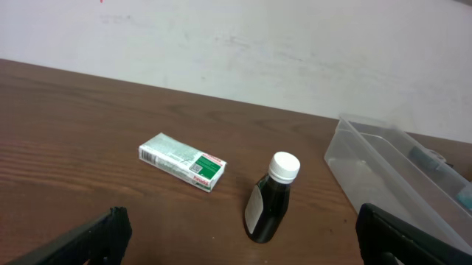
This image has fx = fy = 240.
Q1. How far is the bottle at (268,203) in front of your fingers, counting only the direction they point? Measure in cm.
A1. Around 13.0 cm.

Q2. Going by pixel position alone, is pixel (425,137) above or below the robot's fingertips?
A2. Above.

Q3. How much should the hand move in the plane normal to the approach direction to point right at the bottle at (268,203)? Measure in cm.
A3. Right: 3.4 cm, down: 11.2 cm.

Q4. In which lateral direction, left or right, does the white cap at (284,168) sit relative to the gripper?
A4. Right.

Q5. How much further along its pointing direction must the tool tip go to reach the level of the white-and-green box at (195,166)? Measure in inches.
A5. Around 8.2 in.

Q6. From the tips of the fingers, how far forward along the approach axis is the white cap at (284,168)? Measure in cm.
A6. Around 13.1 cm.

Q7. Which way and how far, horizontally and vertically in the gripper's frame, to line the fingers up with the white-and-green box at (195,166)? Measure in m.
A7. Left: 0.058 m, down: 0.118 m.

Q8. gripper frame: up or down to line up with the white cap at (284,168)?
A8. Down.

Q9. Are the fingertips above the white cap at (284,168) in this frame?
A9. No.

